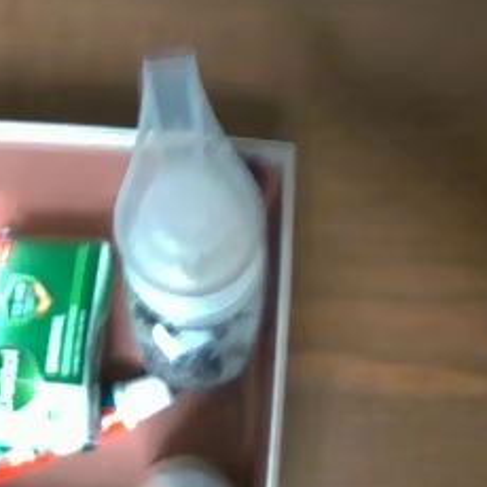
Operator: Do you know how wide the bottle near (191, 206) is in centimetres? Leave out the unit.
Robot: 3.6
Operator: Estimate how far from the lens the bottle near (191, 206) is. Measure in centimetres. Leave out the unit.
Robot: 15.9
